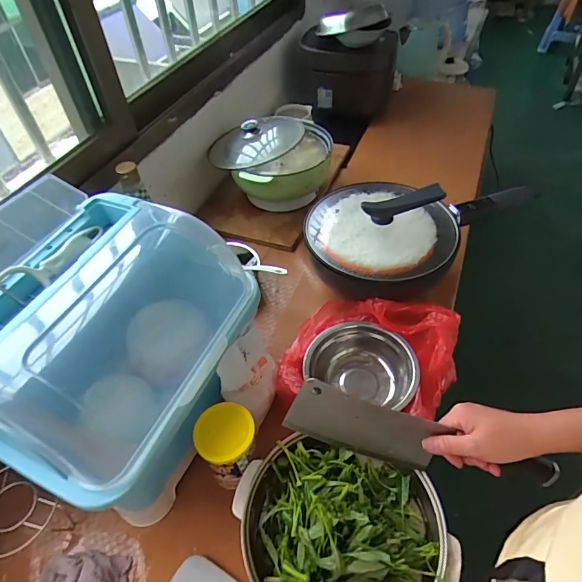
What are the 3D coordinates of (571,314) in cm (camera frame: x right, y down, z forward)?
(116.9, 9.8, 173.8)

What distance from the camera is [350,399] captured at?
0.459 meters

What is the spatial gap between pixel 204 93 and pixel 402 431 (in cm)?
85.2

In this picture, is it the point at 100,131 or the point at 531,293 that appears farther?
the point at 531,293

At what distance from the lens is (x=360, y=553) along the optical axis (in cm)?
45.7

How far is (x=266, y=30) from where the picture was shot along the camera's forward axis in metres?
1.057

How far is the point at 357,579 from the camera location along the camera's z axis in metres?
0.471

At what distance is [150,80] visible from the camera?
86.1 cm

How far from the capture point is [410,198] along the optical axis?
0.711 meters

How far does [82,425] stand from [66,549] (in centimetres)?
16.4

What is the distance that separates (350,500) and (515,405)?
1.455 metres

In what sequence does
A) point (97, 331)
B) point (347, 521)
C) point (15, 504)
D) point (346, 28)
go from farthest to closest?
point (346, 28)
point (97, 331)
point (15, 504)
point (347, 521)

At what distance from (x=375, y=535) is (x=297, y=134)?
0.772 m

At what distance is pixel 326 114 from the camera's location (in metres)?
1.250

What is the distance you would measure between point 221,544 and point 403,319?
42.6cm

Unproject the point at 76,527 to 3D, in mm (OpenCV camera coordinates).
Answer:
(-287, 316, 559)

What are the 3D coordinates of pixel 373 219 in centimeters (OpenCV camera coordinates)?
(14.1, -12.2, 71.6)

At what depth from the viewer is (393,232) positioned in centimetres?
74.4

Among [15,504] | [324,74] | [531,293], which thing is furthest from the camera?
[531,293]

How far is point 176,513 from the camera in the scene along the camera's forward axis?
0.576m

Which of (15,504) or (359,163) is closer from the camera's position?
(15,504)

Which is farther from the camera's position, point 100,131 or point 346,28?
point 346,28

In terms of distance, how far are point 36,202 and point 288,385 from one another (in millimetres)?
434
